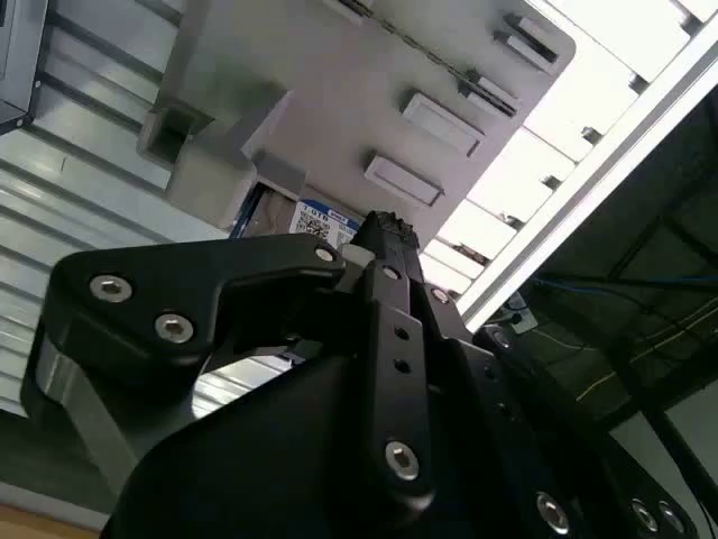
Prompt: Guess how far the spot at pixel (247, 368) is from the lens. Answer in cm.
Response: 43.5 centimetres

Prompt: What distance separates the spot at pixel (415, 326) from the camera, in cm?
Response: 9.8 centimetres

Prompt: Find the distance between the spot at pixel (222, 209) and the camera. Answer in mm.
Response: 182 millimetres

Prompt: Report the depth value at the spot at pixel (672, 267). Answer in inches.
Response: 49.1 inches

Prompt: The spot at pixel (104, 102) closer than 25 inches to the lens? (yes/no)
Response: yes

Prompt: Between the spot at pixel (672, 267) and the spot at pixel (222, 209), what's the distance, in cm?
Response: 142.8 centimetres

